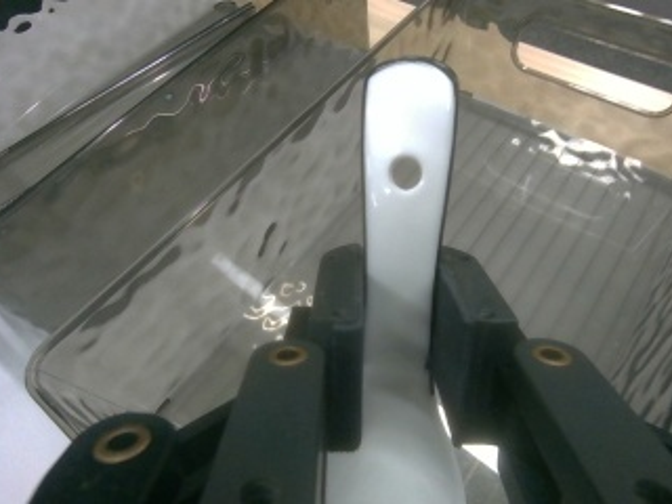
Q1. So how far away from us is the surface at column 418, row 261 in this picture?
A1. About 3.4 in from the camera.

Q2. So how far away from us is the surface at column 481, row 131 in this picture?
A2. About 10.5 in from the camera.

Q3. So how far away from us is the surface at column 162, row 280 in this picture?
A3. About 6.4 in from the camera.

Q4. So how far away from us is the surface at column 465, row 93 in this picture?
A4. About 11.1 in from the camera.

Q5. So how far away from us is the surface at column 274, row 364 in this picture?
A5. About 2.7 in from the camera.

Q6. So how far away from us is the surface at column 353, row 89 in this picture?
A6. About 7.9 in from the camera.

